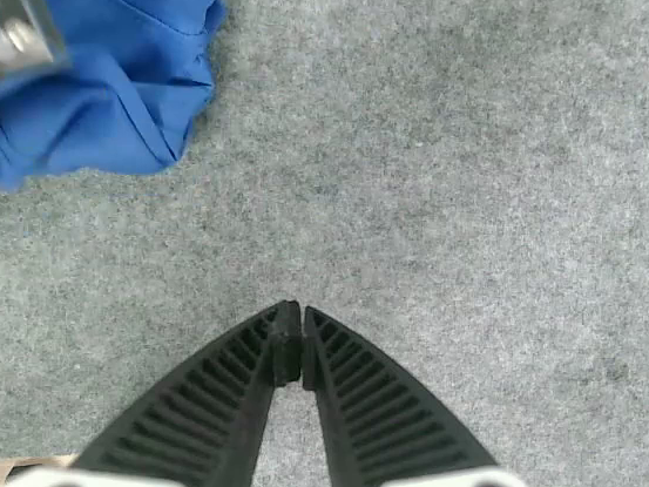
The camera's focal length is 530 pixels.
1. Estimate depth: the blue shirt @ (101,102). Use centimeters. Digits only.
20.8
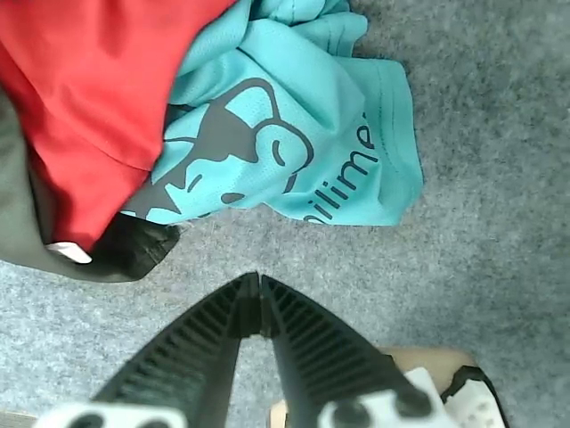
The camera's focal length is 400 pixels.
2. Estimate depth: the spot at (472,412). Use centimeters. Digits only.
22.7
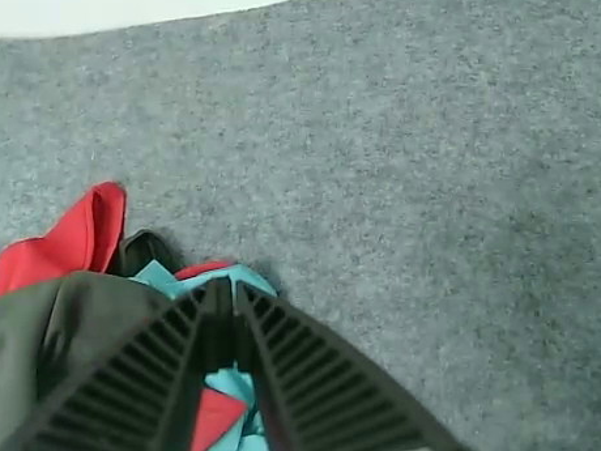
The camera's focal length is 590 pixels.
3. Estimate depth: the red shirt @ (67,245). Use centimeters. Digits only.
41.1
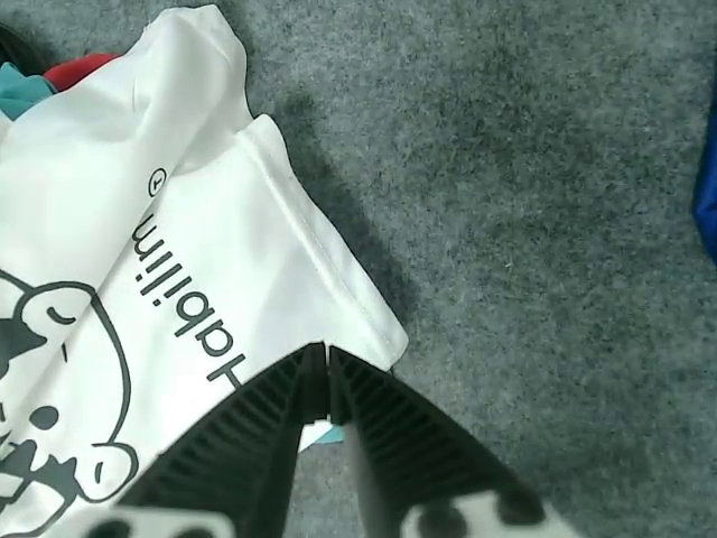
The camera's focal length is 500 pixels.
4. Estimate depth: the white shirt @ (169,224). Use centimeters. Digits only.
20.0
